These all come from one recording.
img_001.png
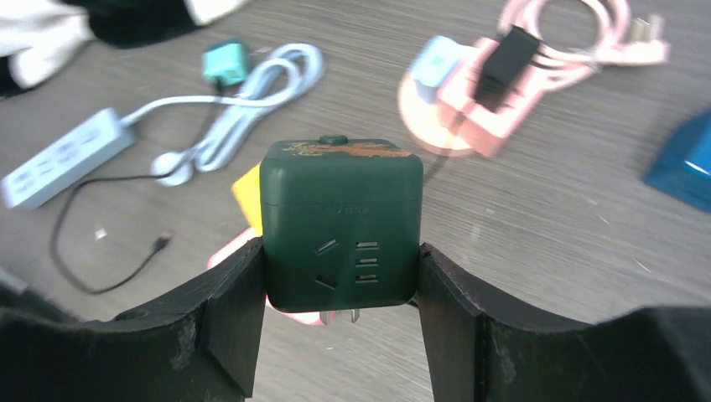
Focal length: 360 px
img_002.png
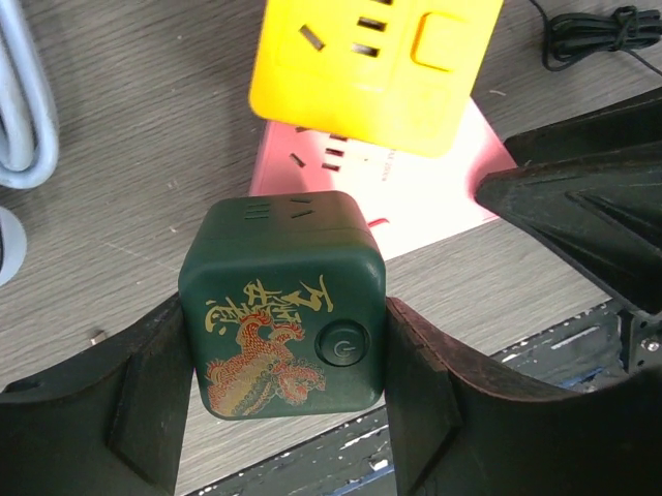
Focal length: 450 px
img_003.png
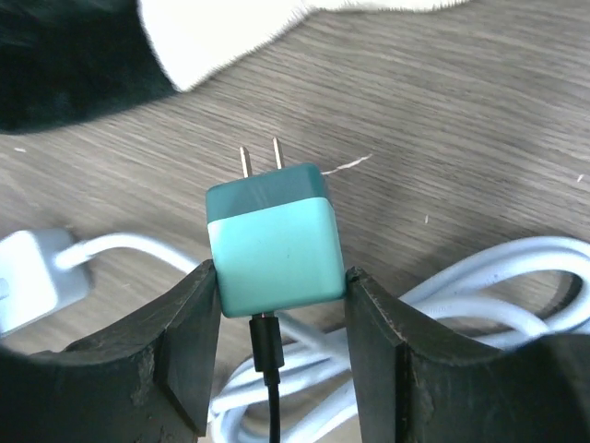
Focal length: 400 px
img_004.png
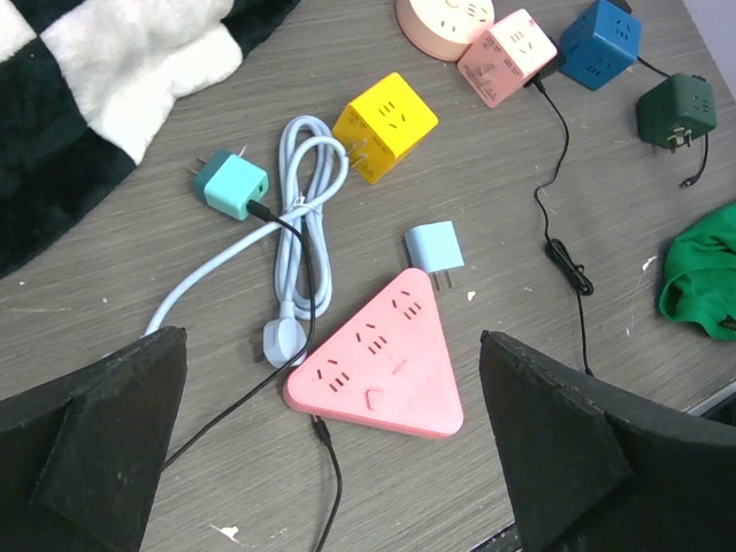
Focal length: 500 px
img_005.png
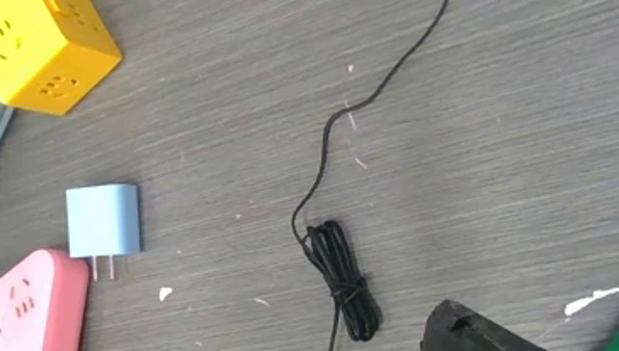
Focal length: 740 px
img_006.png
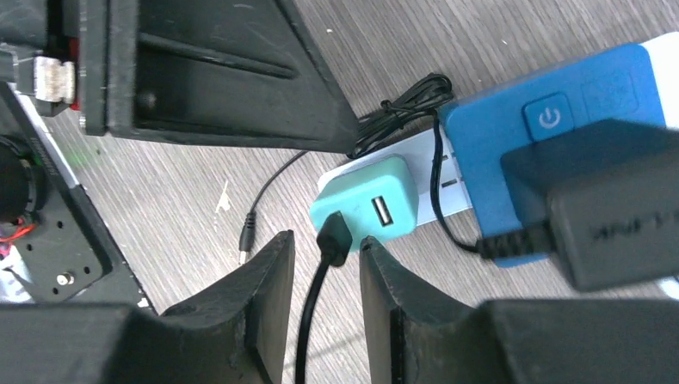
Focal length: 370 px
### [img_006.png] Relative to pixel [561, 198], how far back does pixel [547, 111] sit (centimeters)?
3.6 centimetres farther.

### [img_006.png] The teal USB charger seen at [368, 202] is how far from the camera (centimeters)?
The camera is 14.2 centimetres from the teal USB charger seen at [368, 202].

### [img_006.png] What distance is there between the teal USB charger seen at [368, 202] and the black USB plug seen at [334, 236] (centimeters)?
roughly 2.0 centimetres

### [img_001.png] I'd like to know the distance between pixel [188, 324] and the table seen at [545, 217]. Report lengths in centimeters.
Close to 33.3 centimetres.

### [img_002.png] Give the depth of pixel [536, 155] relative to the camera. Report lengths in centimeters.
Looks like 21.9 centimetres.

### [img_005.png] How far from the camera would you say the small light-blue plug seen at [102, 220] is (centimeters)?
It's roughly 42.4 centimetres from the lens.

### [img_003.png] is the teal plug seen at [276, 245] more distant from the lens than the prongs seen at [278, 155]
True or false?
false

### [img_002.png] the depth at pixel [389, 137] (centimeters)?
That's 12.6 centimetres.

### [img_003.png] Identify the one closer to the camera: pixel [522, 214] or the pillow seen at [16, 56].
That's pixel [522, 214].

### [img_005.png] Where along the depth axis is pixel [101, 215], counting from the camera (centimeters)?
Roughly 42.6 centimetres.

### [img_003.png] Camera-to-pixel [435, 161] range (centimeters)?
Maybe 16.6 centimetres.

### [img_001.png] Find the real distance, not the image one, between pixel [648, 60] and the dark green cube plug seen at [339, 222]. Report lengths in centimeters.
34.2 centimetres or so.

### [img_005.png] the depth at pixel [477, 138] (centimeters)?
Roughly 37.6 centimetres.

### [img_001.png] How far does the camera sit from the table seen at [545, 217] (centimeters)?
The depth is 32.9 centimetres.

